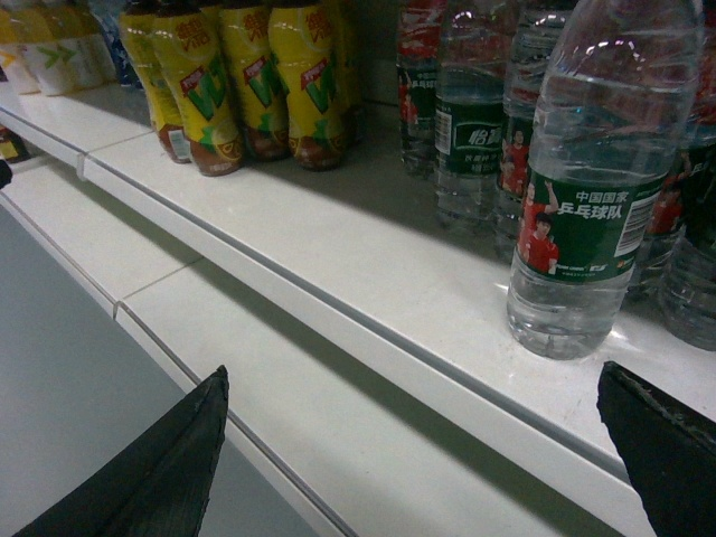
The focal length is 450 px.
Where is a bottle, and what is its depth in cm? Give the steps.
Position in the image: (593, 190)
Edges: (529, 152), (659, 189)
Apparent span = sqrt((659 - 529)**2 + (189 - 152)**2) = 135 px
Actual span ~ 6.0 cm
Distance from the camera = focal length * actual span / apparent span = 450 * 6.0 / 135 = 20.0 cm
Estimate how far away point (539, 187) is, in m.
0.221
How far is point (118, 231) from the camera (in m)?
0.881
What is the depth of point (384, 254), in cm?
38.3
